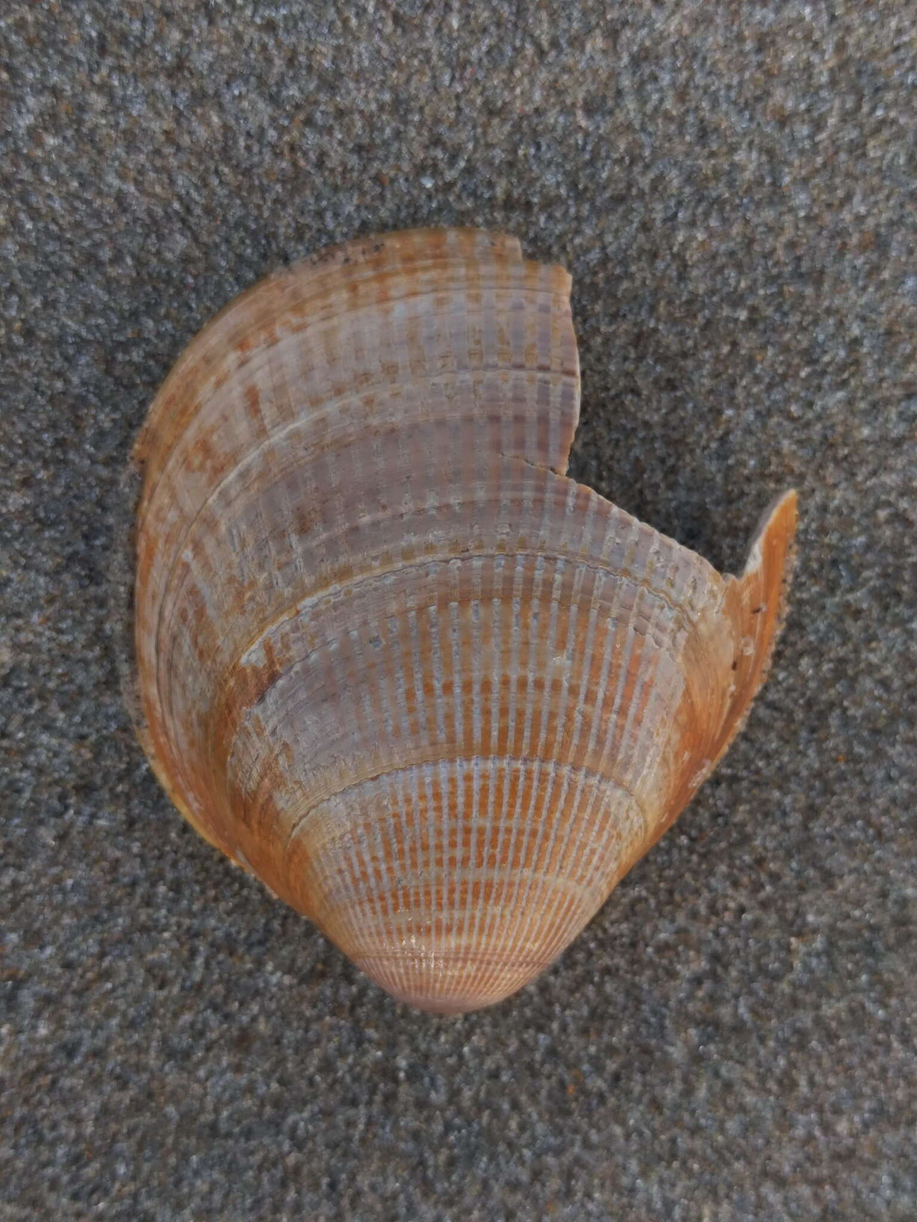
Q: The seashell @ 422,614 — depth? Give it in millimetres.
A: 80
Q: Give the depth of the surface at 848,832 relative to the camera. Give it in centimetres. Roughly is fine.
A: 10
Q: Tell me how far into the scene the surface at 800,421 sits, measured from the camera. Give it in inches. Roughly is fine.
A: 4
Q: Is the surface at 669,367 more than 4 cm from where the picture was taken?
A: Yes
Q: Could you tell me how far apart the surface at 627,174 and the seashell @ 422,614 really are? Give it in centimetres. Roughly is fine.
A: 3
